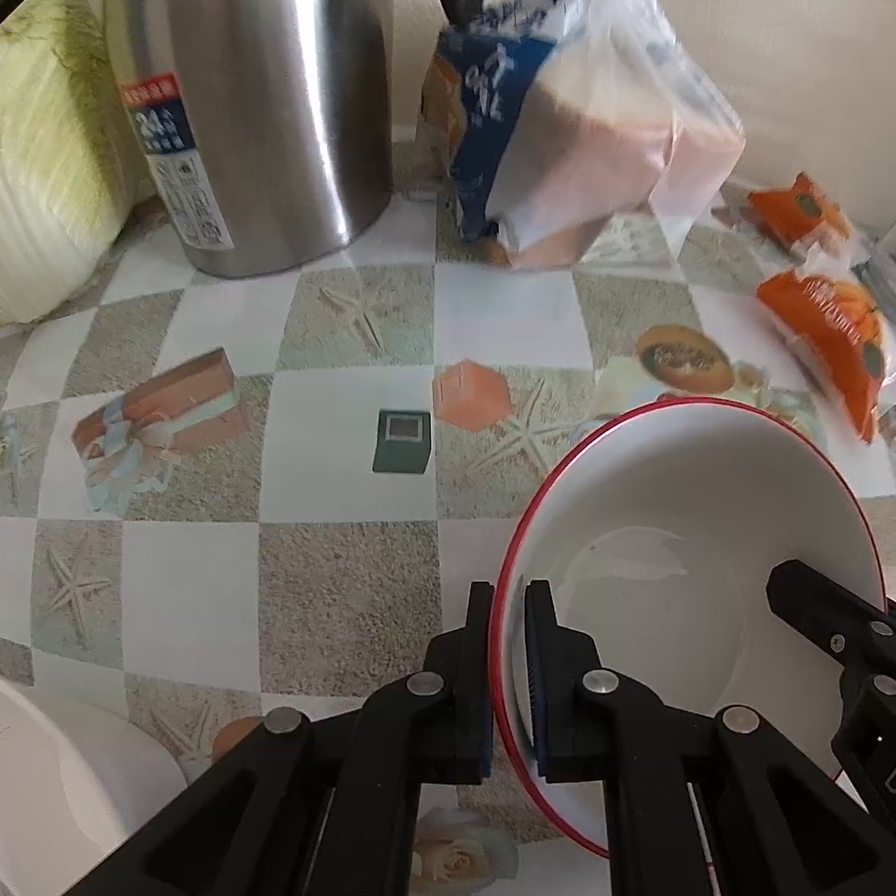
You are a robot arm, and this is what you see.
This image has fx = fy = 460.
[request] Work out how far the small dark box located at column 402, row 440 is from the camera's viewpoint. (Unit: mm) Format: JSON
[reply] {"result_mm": 166}
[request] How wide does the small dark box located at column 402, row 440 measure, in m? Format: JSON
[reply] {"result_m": 0.021}
